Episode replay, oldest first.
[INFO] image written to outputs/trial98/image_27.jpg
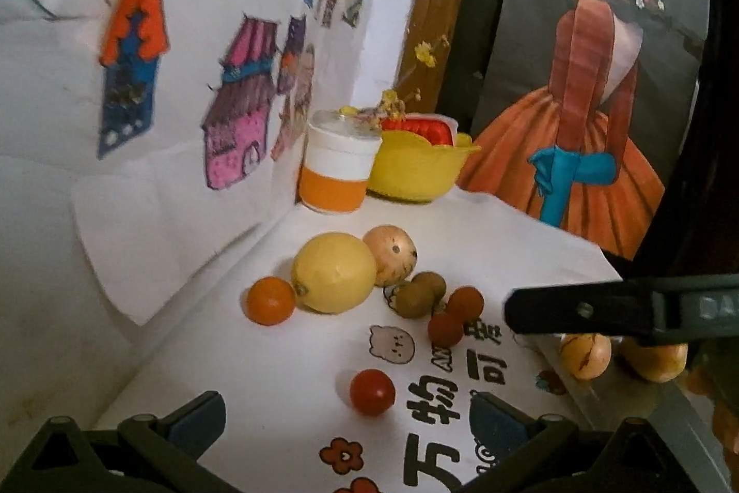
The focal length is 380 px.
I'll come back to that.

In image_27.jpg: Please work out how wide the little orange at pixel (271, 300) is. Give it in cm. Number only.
3.5
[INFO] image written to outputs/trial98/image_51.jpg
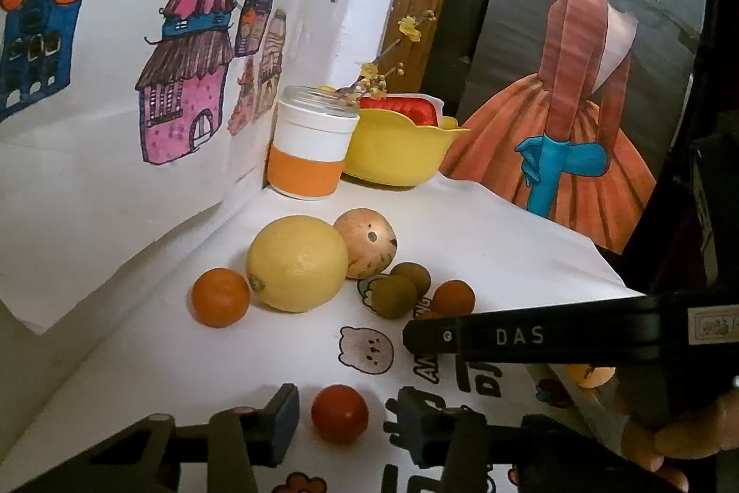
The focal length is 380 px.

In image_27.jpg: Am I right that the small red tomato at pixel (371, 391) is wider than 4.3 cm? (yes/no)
No.
